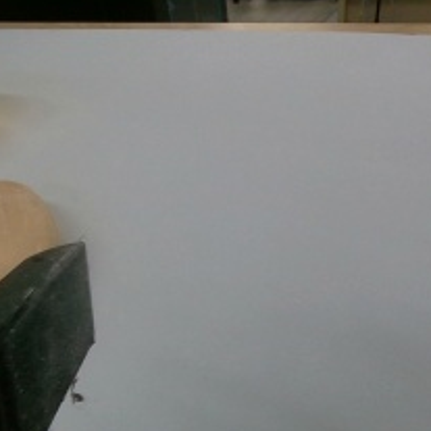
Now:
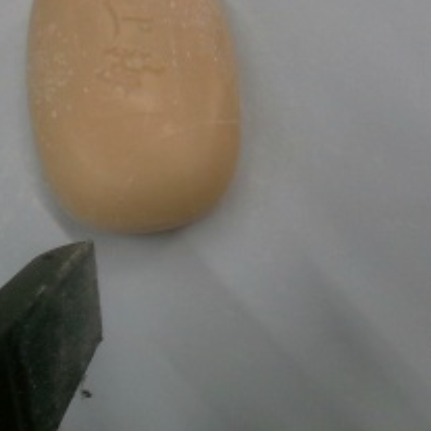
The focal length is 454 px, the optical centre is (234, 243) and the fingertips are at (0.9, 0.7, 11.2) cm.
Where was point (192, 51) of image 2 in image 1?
[16, 219]
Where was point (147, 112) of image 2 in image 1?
out of view
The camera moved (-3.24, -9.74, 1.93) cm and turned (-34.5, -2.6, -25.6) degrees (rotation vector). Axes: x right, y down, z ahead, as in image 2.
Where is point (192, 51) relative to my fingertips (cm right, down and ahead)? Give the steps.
Same point in image 1: (16, 219)
Lens distortion: small
Without the rotation = (16, 219) rotated by (34.5, 2.6, 25.6) degrees = (87, -224)
Shift in y = -224 - 51 = -275 px
Pixels from centre = -224 - 243 = -467 px
Depth = (focal length · move down - pixels from centre · move ahead) / shift = (454 · (-9.74) - (-467) · 1.93) / (-275) = (-4421.96 - (-901.31)) / (-275) = -3520.65 / (-275) = 12.8 cm
Right of the camera = (x - centre x) · depth / focal length = (192 - 234) · 12.8 / 454 = -1.2 cm
Down from the camera = (y - centre y) · depth / focal length = (51 - 243) · 12.8 / 454 = -5.4 cm
Offset = (right, down, depth) - fingertips = (-1.2, -5.4, 12.8) - (0.9, 0.7, 11.2) = (-2.1, -6.1, 1.6) cm
If I closed now, would that point be between the fingertips? no
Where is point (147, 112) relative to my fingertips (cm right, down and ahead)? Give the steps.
Same point in image 1: out of view, so can't triangulate
Depth by eye ≈ 11.3 cm
Right of the camera = (x - centre x) · depth / focal length = (147 - 234) · 11.3 / 454 = -2.2 cm
Down from the camera = (y - centre y) · depth / focal length = (112 - 243) · 11.3 / 454 = -3.3 cm
Offset = (right, down, depth) - fingertips = (-2.2, -3.3, 11.3) - (0.9, 0.7, 11.2) = (-3.1, -4.0, 0.1) cm
If I closed now, would that point be between the fingertips? no
